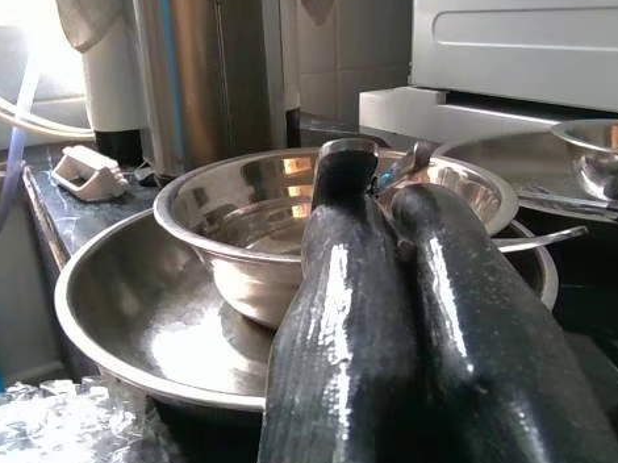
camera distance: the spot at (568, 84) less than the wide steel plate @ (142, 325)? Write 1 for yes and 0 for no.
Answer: 0
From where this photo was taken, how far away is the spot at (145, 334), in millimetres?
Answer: 195 mm.
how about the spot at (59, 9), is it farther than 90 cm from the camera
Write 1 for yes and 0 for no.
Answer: 0
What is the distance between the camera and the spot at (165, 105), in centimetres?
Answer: 36.4 cm.
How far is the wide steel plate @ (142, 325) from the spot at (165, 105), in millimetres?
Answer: 210 mm.
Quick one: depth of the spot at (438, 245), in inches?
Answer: 2.8 in.
